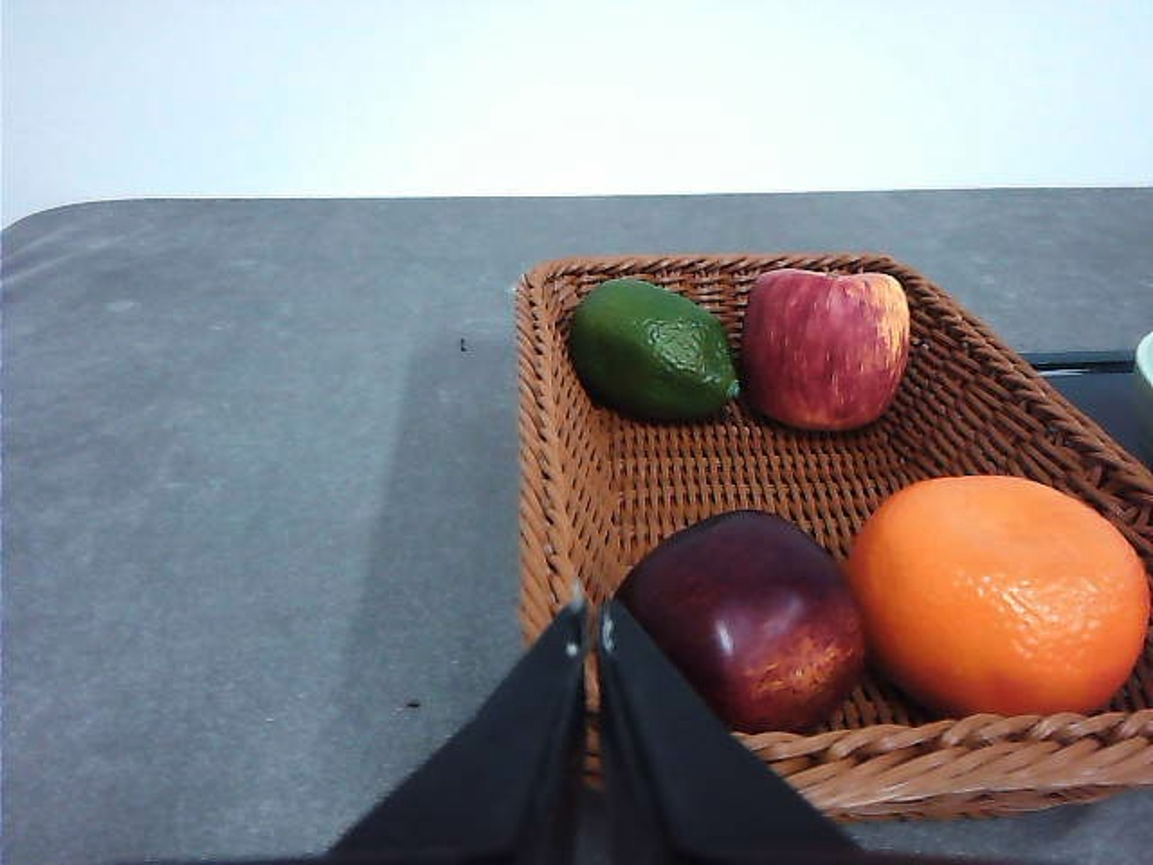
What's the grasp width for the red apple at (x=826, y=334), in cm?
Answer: 6.7 centimetres
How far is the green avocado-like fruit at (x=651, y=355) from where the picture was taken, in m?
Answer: 0.349 metres
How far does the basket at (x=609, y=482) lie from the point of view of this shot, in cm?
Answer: 33.7 centimetres
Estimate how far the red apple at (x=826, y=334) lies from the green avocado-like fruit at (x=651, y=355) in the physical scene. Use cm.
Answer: 7.2 centimetres
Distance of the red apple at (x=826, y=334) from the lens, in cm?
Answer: 33.3 centimetres
